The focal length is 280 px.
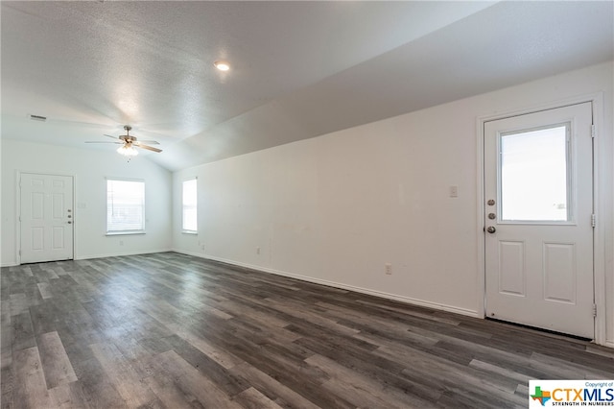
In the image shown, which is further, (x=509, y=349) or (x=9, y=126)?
(x=9, y=126)

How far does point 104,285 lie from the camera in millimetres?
4516

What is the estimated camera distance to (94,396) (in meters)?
1.77

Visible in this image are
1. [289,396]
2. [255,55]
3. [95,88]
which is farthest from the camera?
[95,88]

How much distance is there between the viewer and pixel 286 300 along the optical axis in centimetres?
374

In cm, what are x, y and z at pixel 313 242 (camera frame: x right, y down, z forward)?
(10, 63, 472)

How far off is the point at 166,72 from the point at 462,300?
13.6ft

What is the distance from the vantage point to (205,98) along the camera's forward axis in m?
3.88

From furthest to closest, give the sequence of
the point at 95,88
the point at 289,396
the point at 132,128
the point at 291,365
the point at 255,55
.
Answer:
the point at 132,128 → the point at 95,88 → the point at 255,55 → the point at 291,365 → the point at 289,396

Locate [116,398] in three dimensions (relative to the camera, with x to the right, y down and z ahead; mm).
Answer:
(-1176, 1199, 1752)

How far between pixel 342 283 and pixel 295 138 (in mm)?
2508

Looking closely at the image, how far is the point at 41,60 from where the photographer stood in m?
2.87

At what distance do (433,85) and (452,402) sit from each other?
9.45 feet

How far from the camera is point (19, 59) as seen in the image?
2.85 m

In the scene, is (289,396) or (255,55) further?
(255,55)

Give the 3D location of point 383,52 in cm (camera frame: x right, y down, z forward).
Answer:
(73, -146, 273)

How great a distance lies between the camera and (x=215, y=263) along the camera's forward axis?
6383mm

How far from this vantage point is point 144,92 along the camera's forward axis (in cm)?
366

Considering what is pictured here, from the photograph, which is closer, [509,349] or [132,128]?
[509,349]

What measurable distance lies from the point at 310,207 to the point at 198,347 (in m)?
2.79

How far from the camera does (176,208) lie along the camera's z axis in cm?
844

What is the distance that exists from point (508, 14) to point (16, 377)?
445 centimetres

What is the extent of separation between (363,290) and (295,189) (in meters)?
2.03
